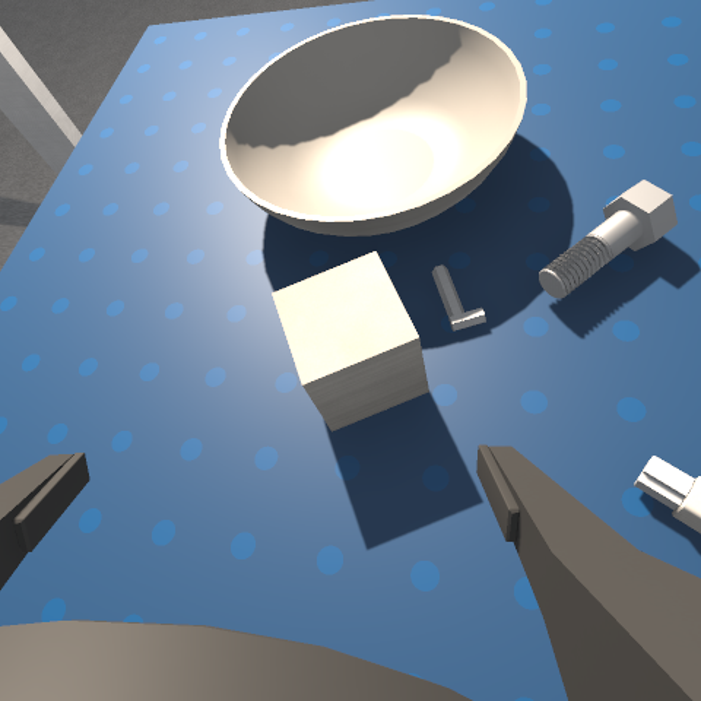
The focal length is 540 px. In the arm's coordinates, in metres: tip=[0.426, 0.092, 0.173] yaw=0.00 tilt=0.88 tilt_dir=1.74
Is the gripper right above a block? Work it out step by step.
Block: at (352, 341)
Where the gripper would land, going straight down: (362, 543)
Error right in the image ≈ 0.007 m
Error up in the image ≈ 0.064 m
Image right, in the arm's axes = (cos(yaw), sin(yaw)) = (cos(0.00), sin(0.00)) = (1.000, 0.000)
Image up, in the arm's axes = (-sin(yaw), cos(yaw)) = (0.000, 1.000)
Move = error right * image right + error up * image up = 0.007 * (1.000, 0.000) + 0.064 * (0.000, 1.000) = (0.007, 0.064) m
Target = tip + move = (0.426, 0.092) + (0.007, 0.064) = (0.433, 0.156) m
Distance to move = sqrt(0.007^2 + 0.064^2) = 0.064 m
Lined up (within 0.02 m)? 0.064 >= 0.02, so no
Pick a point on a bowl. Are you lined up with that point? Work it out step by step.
Bowl: at (374, 124)
Where the gripper would land, going straight down: (362, 543)
Error right in the image ≈ 0.014 m
Error up in the image ≈ 0.242 m
Image right, in the arm's axes = (cos(yaw), sin(yaw)) = (cos(0.00), sin(0.00)) = (1.000, 0.000)
Image up, in the arm's axes = (-sin(yaw), cos(yaw)) = (0.000, 1.000)
Move = error right * image right + error up * image up = 0.014 * (1.000, 0.000) + 0.242 * (0.000, 1.000) = (0.014, 0.242) m
Target = tip + move = (0.426, 0.092) + (0.014, 0.242) = (0.440, 0.334) m
Distance to move = sqrt(0.014^2 + 0.242^2) = 0.242 m
Lined up (within 0.02 m)? 0.242 >= 0.02, so no
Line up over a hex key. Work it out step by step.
Hex key: at (454, 303)
Where the gripper would land, going straight down: (362, 543)
Error right in the image ≈ 0.047 m
Error up in the image ≈ 0.103 m
Image right, in the arm's axes = (cos(yaw), sin(yaw)) = (cos(0.00), sin(0.00)) = (1.000, 0.000)
Image up, in the arm's axes = (-sin(yaw), cos(yaw)) = (0.000, 1.000)
Move = error right * image right + error up * image up = 0.047 * (1.000, 0.000) + 0.103 * (0.000, 1.000) = (0.047, 0.103) m
Target = tip + move = (0.426, 0.092) + (0.047, 0.103) = (0.473, 0.195) m
Distance to move = sqrt(0.047^2 + 0.103^2) = 0.113 m
Lined up already (within 0.02 m)? 0.113 >= 0.02, so no
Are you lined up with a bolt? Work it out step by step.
Bolt: at (622, 228)
Where the gripper would land, going straight down: (362, 543)
Error right in the image ≈ 0.123 m
Error up in the image ≈ 0.122 m
Image right, in the arm's axes = (cos(yaw), sin(yaw)) = (cos(0.00), sin(0.00)) = (1.000, 0.000)
Image up, in the arm's axes = (-sin(yaw), cos(yaw)) = (0.000, 1.000)
Move = error right * image right + error up * image up = 0.123 * (1.000, 0.000) + 0.122 * (0.000, 1.000) = (0.123, 0.122) m
Target = tip + move = (0.426, 0.092) + (0.123, 0.122) = (0.549, 0.214) m
Distance to move = sqrt(0.123^2 + 0.122^2) = 0.173 m
Lined up (within 0.02 m)? 0.173 >= 0.02, so no
